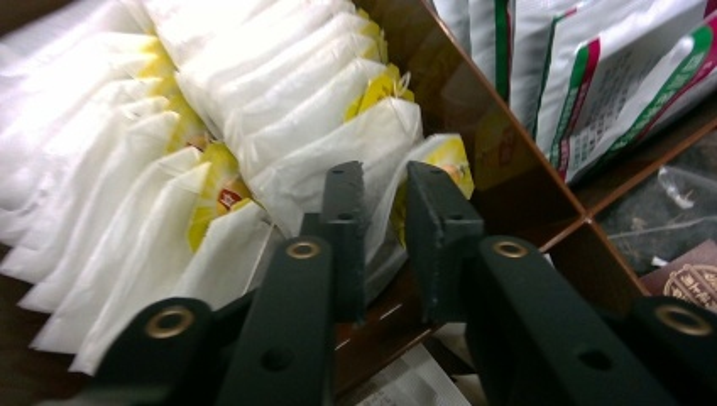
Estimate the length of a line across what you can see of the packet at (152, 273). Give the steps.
Physical size ≈ 1.3 cm
Opposite edges: (126, 259), (175, 285)
Apparent size = √((175 - 126)² + (285 - 259)²) = 55 px
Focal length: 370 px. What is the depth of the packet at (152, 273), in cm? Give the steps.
Distance = focal length × physical size / apparent size = 370 × 1.3 / 55 = 8.7 cm
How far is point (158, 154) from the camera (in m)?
0.099
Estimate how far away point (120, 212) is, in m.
0.091
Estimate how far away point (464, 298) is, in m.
0.074
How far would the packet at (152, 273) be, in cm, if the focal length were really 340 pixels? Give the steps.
Distance = focal length × physical size / apparent size = 340 × 1.3 / 55 = 8.0 cm
